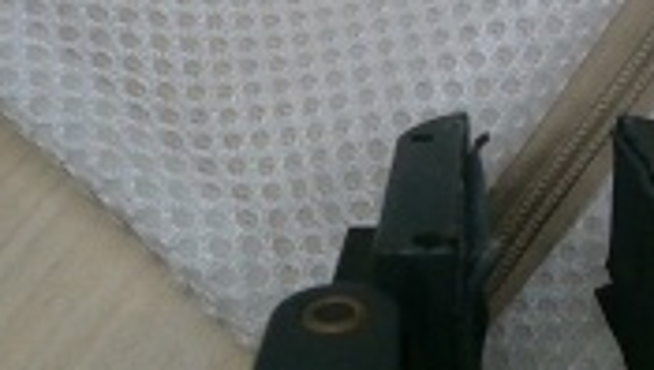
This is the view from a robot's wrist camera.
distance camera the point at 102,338 About 0.118 m
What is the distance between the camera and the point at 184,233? About 0.100 m
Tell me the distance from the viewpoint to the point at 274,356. About 0.067 m
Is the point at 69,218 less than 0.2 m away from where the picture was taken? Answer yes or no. Yes
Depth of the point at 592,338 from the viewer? About 0.095 m
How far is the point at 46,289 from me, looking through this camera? About 0.119 m
